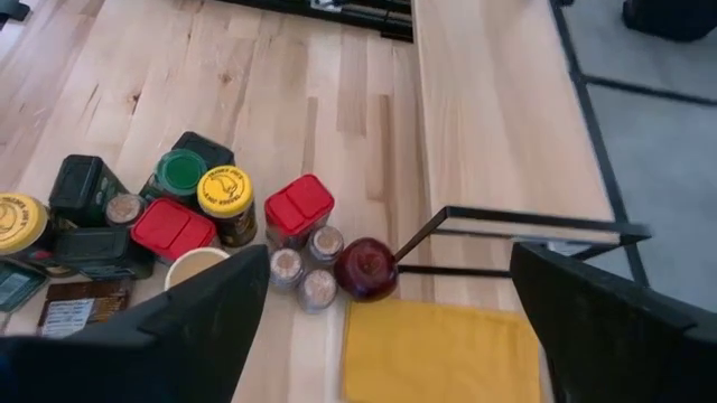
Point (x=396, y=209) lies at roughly 0.483 metres from the camera.
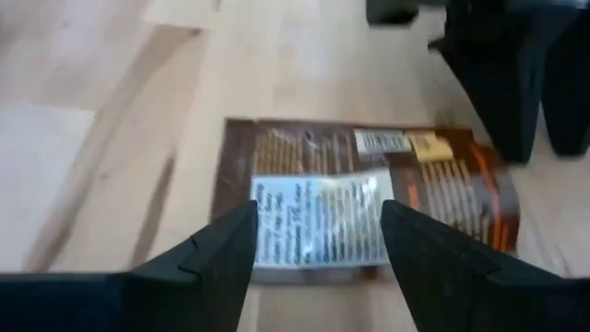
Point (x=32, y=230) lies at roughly 0.117 metres from the camera.
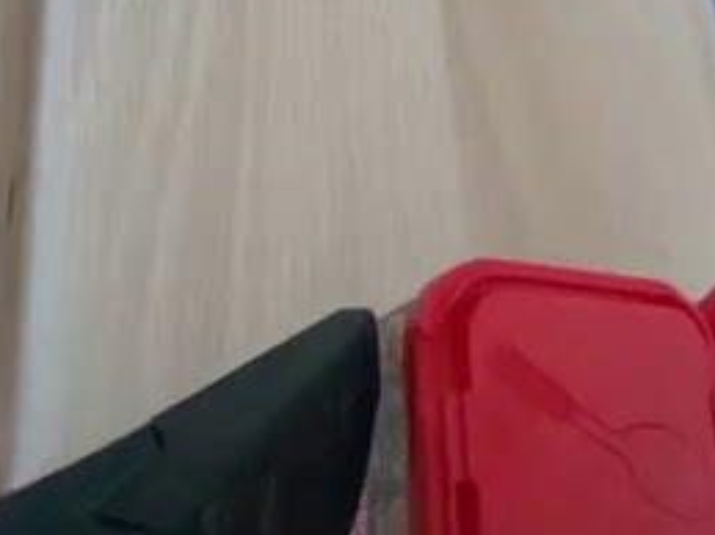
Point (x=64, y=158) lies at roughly 0.175 metres from the camera.
